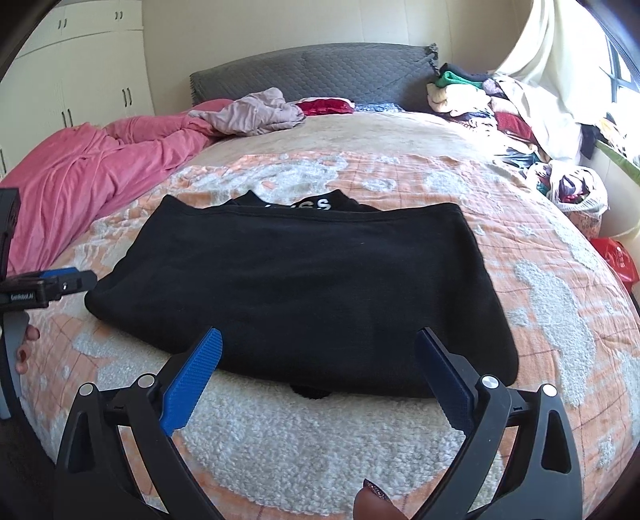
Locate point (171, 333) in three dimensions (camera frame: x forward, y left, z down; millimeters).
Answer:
(163, 116, 56)

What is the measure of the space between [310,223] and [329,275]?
102mm

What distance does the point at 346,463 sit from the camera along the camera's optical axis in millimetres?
106

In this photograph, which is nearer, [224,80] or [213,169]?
[213,169]

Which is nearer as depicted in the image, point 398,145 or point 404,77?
point 398,145

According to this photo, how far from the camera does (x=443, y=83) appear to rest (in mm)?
1177

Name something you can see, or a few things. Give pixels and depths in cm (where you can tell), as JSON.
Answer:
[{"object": "pale mauve cloth", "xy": [256, 110], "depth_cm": 96.1}, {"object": "pink duvet", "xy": [92, 168]}, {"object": "grey quilted headboard", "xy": [320, 76], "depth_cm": 153.7}]

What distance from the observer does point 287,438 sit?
0.120 meters

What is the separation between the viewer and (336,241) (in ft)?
0.810

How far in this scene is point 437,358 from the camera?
87 millimetres

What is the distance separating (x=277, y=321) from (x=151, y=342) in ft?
0.378

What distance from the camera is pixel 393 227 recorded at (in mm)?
262

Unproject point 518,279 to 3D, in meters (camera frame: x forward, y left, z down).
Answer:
(0.195, -0.212, 0.018)

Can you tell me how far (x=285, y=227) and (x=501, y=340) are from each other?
239 millimetres

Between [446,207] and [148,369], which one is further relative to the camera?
[446,207]

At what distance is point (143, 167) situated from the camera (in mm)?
587

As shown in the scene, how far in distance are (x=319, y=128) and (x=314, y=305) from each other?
0.975 m

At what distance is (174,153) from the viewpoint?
0.713 metres
